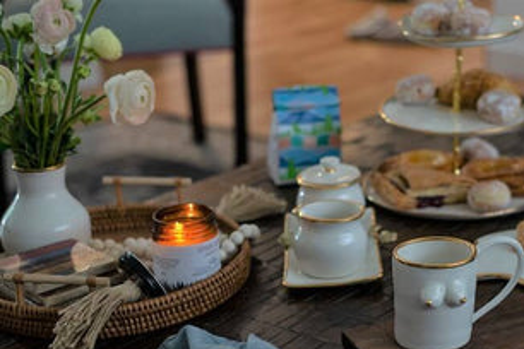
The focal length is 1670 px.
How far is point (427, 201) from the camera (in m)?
2.139
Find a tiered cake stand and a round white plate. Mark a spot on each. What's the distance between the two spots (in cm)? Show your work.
Tiered cake stand: pixel (459, 115), depth ≈ 222.0 cm
Round white plate: pixel (463, 207), depth ≈ 213.8 cm
Gap in the image plane ≈ 12.6 cm
Depth gap = 222.0 − 213.8 = 8.2 cm
Distance = √(gap in the image plane² + depth gap²) = √(12.6² + 8.2²) = 15.0 cm
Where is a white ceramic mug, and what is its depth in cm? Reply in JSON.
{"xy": [442, 291], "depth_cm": 170.3}
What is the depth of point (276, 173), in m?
2.247
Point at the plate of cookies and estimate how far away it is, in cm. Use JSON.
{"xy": [456, 189], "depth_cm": 214.6}
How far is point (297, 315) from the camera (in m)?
1.857
